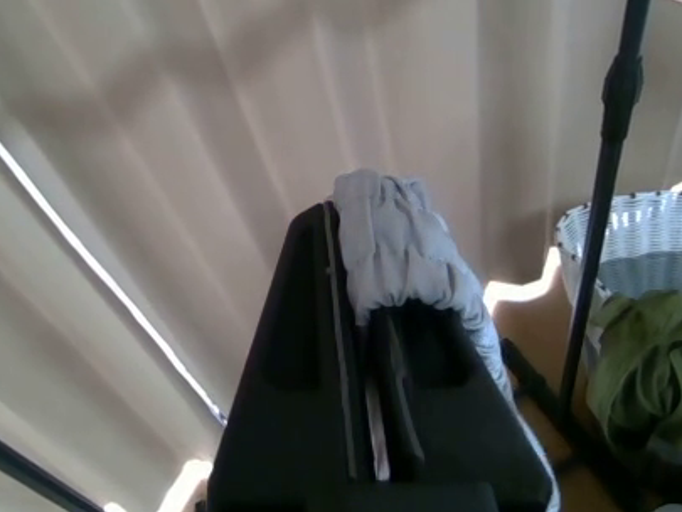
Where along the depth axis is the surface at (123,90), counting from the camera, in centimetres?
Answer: 59.1
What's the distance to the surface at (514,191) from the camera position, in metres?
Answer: 1.050
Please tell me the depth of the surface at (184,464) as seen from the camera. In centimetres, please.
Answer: 117.3
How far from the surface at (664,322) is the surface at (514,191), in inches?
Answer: 17.1
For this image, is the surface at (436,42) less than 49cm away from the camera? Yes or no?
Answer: no
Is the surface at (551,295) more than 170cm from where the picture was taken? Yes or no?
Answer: no
